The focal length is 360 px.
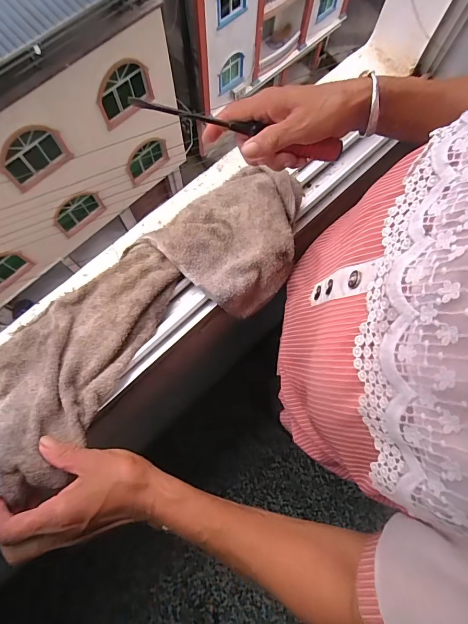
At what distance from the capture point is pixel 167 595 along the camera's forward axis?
3.615 feet

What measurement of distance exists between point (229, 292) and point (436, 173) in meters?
0.242

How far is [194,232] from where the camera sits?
0.445 m

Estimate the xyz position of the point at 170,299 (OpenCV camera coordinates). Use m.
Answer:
(-0.076, -0.015, 0.437)

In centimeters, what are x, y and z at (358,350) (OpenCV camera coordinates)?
(8.5, 2.6, 24.6)

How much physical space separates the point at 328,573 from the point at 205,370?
93.8 cm

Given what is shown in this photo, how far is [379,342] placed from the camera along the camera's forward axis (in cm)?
23.0

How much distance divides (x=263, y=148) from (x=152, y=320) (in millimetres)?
224

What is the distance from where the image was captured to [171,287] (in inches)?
17.07

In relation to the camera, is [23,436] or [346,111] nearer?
[346,111]

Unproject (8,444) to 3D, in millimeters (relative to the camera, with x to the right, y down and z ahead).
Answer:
(-207, 121, 343)

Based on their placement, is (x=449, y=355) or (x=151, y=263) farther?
(x=151, y=263)

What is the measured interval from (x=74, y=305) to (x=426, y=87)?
17.87 inches

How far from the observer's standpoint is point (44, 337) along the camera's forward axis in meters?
0.449

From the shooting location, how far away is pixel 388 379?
22.2 centimetres

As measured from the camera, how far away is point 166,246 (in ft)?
1.440

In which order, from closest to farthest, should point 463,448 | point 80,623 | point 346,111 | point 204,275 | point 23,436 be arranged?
point 463,448 < point 346,111 < point 23,436 < point 204,275 < point 80,623

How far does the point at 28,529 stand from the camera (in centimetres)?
30.6

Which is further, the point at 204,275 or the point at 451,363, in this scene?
the point at 204,275

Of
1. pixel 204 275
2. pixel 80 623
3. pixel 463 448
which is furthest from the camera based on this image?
pixel 80 623

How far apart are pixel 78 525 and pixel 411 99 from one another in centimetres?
49.0

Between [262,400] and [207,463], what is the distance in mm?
269

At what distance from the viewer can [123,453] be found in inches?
13.63
